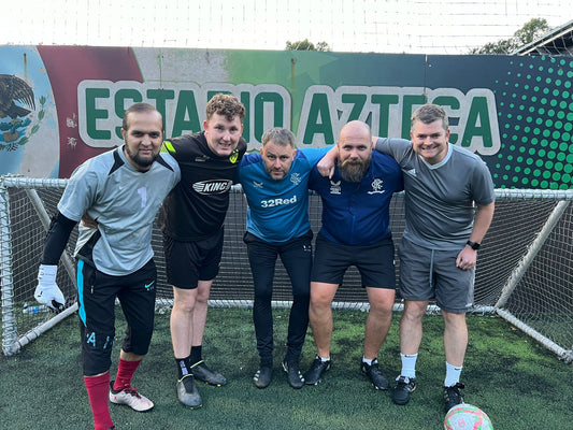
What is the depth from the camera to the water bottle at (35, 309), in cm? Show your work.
Edge pixels: (22, 307), (48, 310)
True size across the view ≈ 27.5 cm
Apparent size = √((48 − 22)² + (310 − 307)²) = 26 px
Focal length ≈ 370 px
Distance = focal length × true size ÷ apparent size = 370 × 27.5 ÷ 26 = 391.3 cm
